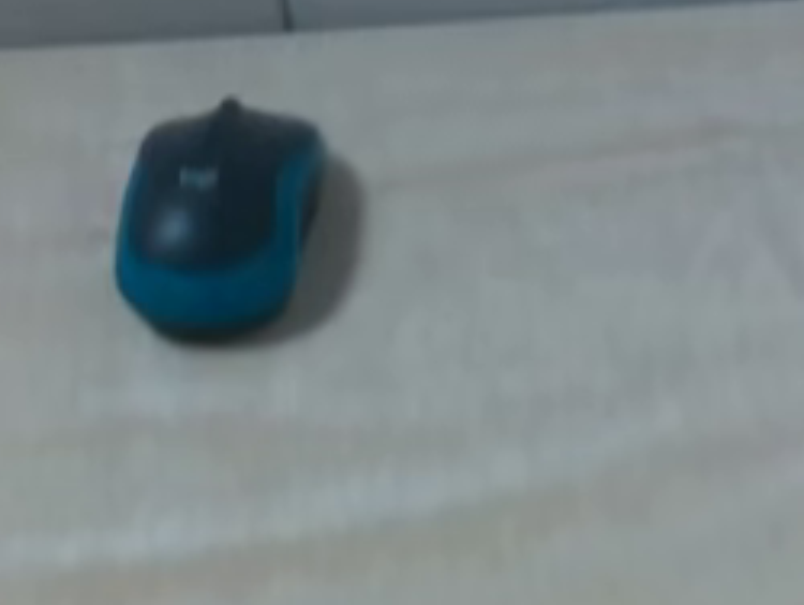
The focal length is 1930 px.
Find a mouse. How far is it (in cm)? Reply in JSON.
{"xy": [217, 220], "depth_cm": 55.0}
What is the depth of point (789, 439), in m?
0.520
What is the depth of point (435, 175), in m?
0.611
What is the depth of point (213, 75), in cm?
65.9
